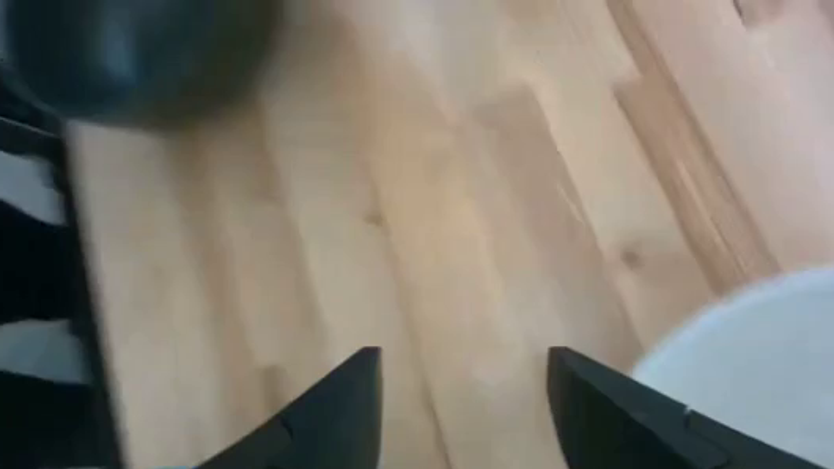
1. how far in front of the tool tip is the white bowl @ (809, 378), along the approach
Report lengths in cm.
6.3
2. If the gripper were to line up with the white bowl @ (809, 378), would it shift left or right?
right
